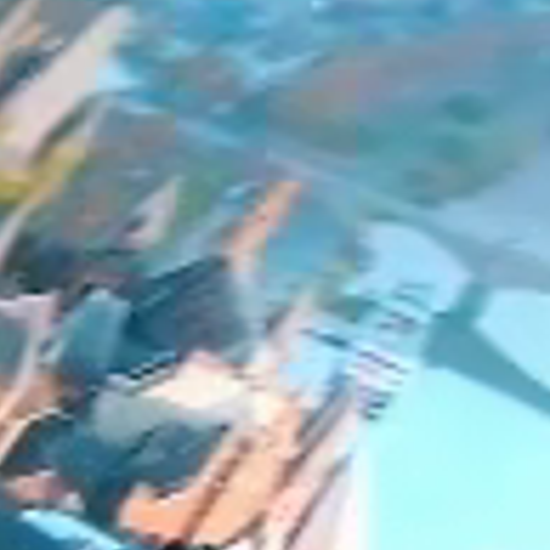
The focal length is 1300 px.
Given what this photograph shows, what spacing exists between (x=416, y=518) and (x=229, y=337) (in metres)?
0.116

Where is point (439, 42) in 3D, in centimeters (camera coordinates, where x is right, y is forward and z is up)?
(8.0, 66.3, 11.3)

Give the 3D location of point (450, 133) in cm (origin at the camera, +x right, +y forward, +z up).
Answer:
(8.1, 62.6, 6.5)

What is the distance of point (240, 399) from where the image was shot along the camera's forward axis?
542 mm

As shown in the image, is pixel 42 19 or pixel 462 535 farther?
pixel 42 19

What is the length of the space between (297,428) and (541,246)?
13.9cm

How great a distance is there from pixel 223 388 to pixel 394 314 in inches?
3.16

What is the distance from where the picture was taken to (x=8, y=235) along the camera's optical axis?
0.604 meters

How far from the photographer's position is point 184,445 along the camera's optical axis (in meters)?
0.529

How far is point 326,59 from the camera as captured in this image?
661mm

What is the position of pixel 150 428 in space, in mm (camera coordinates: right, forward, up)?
(-52, 535, -63)

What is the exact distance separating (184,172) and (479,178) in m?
0.136

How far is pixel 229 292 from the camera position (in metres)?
0.576

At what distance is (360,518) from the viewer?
0.505 meters

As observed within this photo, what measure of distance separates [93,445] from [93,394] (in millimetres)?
25

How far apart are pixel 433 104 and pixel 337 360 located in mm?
152

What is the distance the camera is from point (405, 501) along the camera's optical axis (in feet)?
1.670

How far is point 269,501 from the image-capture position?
1.678ft

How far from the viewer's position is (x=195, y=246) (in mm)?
592

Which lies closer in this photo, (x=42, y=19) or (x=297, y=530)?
(x=297, y=530)
